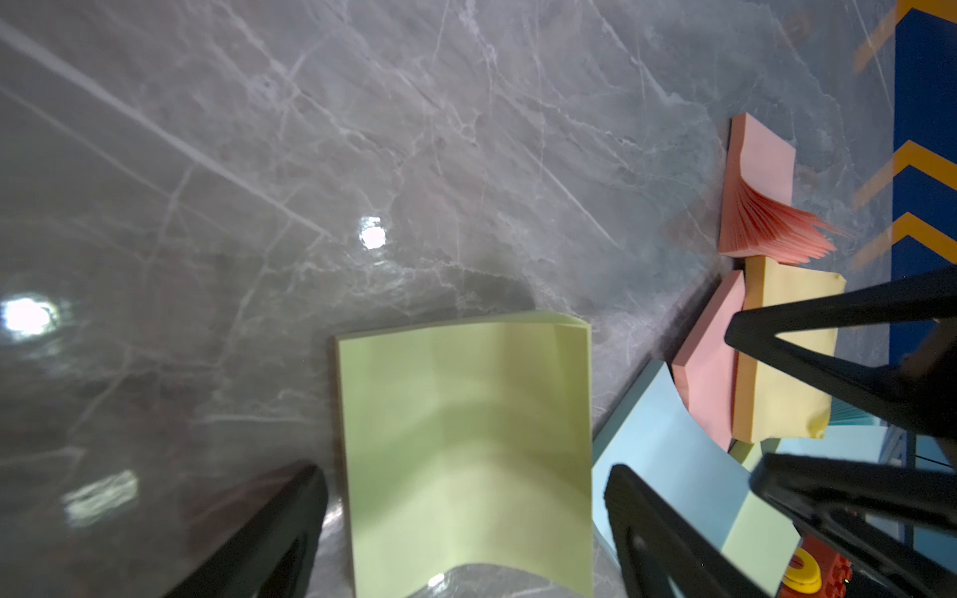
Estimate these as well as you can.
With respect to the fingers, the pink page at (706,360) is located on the right.
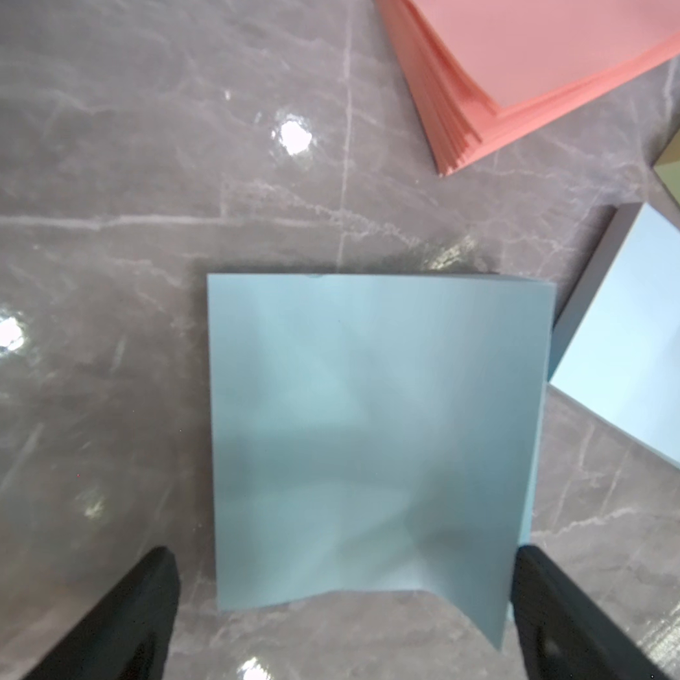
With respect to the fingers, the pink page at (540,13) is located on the right.
